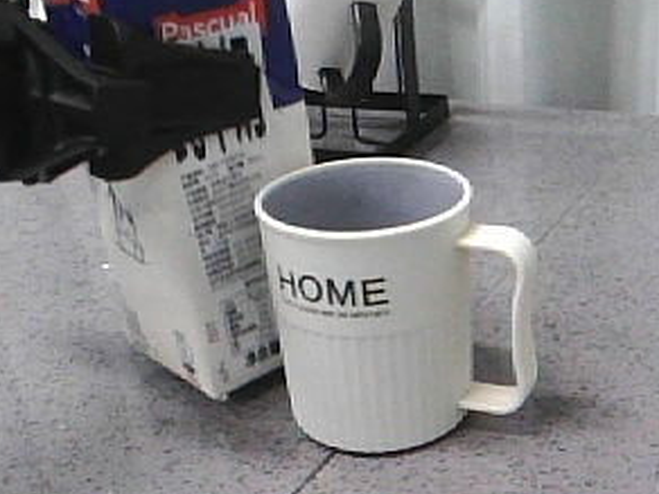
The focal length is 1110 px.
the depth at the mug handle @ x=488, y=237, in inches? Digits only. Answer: 16.2
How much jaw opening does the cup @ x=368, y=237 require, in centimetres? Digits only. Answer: 9.9
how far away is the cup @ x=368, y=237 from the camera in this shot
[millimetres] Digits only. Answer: 391
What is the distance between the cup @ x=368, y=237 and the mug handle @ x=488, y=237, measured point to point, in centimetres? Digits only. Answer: 4.8
